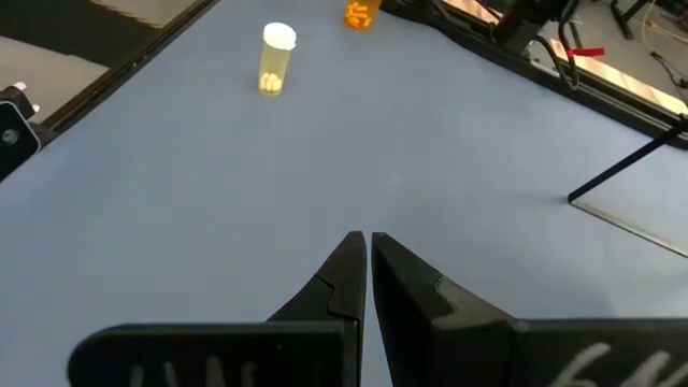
<question>Which is farther out, pixel (76, 182) or pixel (391, 254)?</question>
<answer>Pixel (76, 182)</answer>
<question>If you measured straight from pixel (108, 208) to pixel (76, 182) with a ruler, what would you get in meters?</question>
<answer>0.029 metres</answer>
<question>What's the z-distance of pixel (305, 57) from the camera in meters?</question>
<answer>0.380 metres</answer>
<question>How far does the camera sit from pixel (280, 220) in meters?</question>
<answer>0.261 metres</answer>
<question>From where this photo was taken, how far away is pixel (96, 225) in meters?</question>
<answer>0.220 metres</answer>
